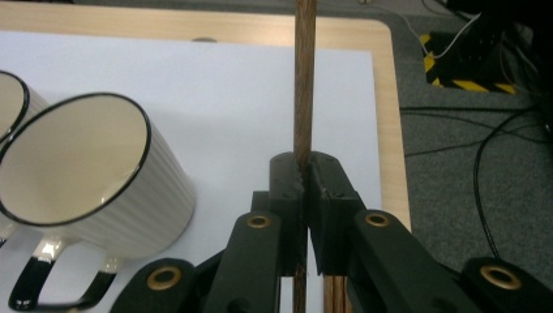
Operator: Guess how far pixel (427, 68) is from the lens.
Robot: Approximately 125.2 cm.
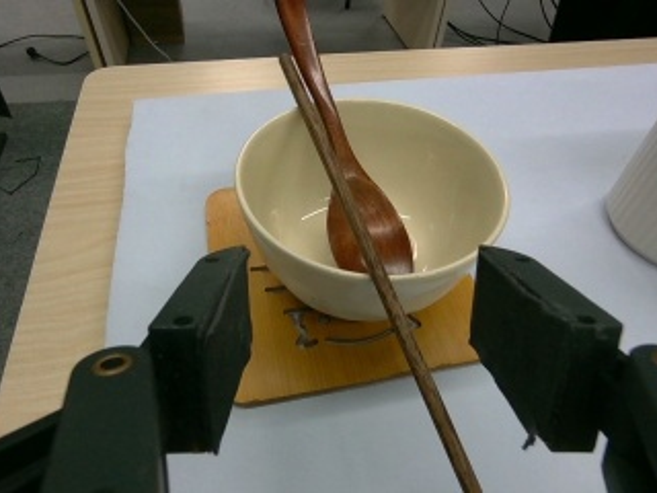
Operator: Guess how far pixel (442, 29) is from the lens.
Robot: Approximately 168.7 cm.
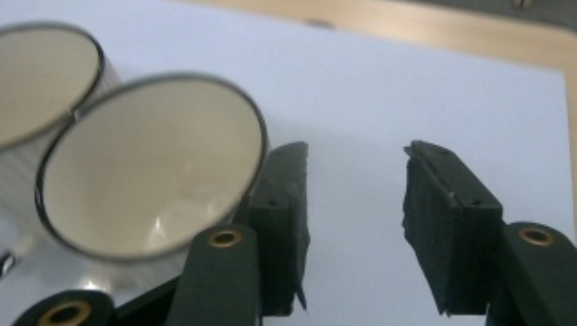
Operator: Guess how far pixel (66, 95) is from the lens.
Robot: Approximately 23.1 cm.
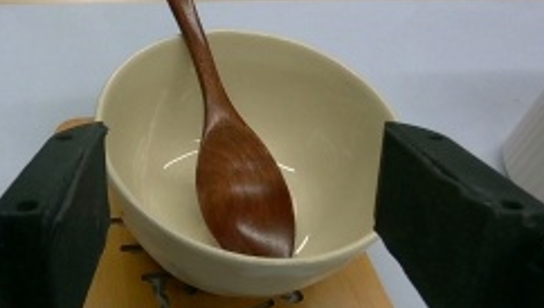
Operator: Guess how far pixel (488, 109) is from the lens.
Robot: Approximately 34.8 cm.
